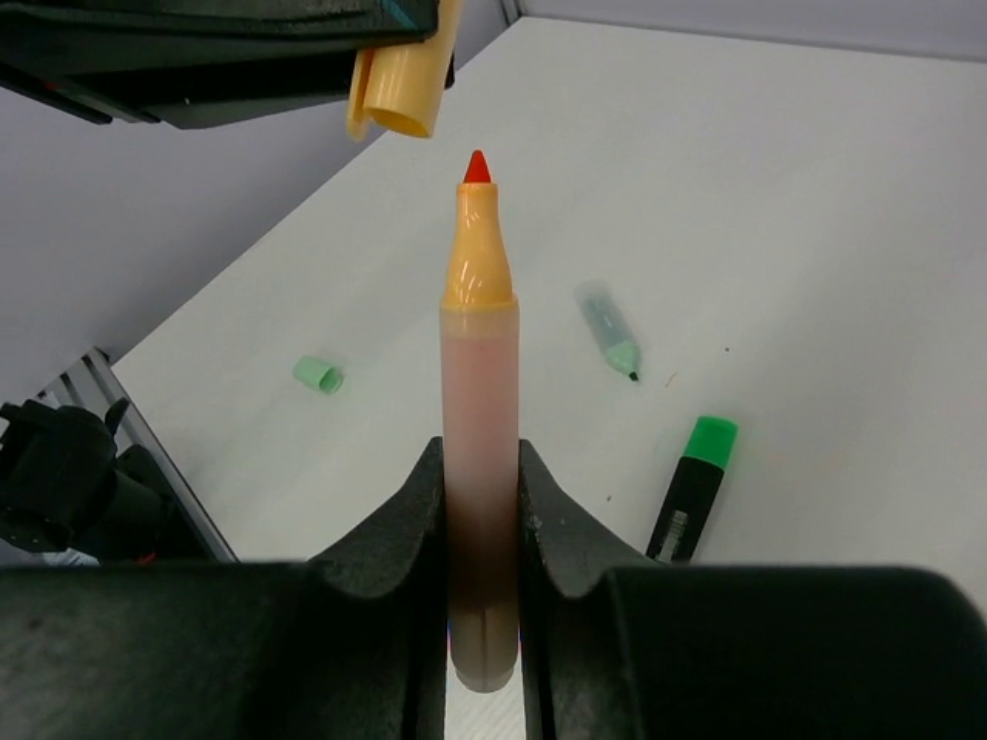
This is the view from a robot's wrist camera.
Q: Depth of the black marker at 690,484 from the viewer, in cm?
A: 36.0 cm
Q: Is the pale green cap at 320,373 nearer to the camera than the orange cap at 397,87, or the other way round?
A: the orange cap
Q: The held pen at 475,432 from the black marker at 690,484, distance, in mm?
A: 288 mm
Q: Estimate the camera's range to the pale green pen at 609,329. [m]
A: 0.454 m
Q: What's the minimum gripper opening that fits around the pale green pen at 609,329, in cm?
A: 2.8 cm
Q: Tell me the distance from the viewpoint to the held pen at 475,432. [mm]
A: 106 mm
